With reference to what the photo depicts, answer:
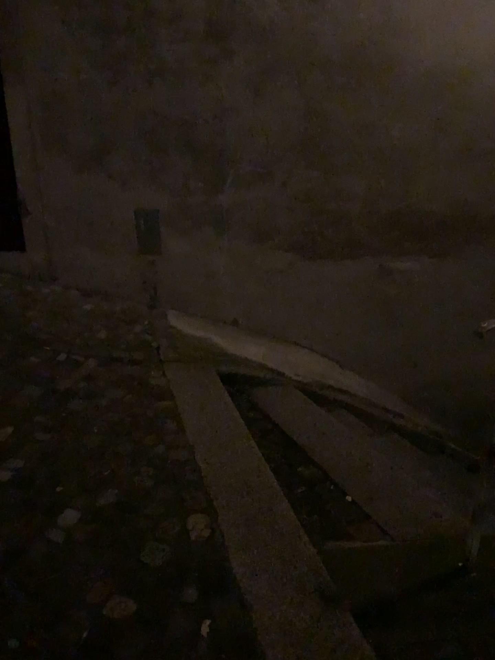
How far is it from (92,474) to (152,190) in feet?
6.69

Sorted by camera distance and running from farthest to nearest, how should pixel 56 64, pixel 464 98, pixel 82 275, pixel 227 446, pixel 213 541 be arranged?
pixel 82 275
pixel 56 64
pixel 464 98
pixel 227 446
pixel 213 541

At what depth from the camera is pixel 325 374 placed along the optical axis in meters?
3.59

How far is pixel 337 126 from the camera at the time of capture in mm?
3211

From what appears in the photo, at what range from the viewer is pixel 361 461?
2.48m

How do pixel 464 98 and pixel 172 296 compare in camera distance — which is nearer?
pixel 464 98

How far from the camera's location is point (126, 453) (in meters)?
2.21

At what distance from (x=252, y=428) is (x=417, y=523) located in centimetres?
93

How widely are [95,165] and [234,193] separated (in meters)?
0.91

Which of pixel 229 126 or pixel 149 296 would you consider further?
pixel 149 296

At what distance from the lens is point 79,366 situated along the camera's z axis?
2.88 metres

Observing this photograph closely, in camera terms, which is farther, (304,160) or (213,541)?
(304,160)

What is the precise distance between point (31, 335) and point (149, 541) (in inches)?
69.3

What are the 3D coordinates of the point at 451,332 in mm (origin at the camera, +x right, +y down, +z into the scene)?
(1339, 64, 3584)

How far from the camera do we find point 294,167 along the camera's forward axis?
3336 millimetres

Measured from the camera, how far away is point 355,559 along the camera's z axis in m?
1.87

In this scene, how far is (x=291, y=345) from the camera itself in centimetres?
375

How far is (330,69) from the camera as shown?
10.2ft

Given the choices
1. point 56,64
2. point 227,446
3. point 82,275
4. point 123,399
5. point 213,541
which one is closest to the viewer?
point 213,541

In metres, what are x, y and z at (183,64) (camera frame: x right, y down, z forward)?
(-0.37, -1.52, 3.22)

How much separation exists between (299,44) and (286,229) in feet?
3.47

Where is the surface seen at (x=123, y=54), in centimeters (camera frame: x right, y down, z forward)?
(-73, -159, 324)

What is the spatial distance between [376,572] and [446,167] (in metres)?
2.35
